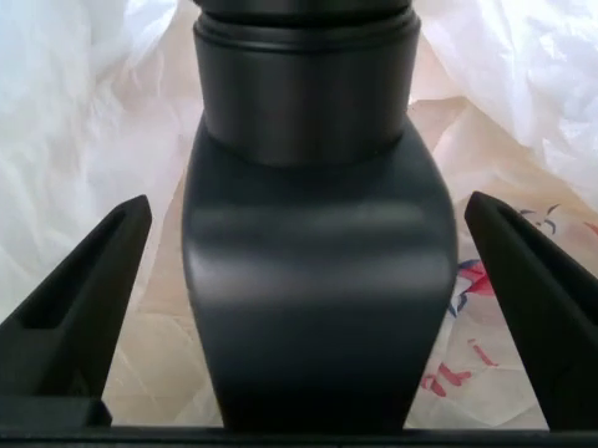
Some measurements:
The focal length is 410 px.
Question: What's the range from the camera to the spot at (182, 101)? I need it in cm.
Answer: 17.0 centimeters

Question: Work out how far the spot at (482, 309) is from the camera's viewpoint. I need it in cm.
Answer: 17.4 centimeters

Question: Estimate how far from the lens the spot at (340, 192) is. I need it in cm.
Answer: 6.0 centimeters

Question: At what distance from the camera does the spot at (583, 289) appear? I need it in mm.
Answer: 86 millimeters

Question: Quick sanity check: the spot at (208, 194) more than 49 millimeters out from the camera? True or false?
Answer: True

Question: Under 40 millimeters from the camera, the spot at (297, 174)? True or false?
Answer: False

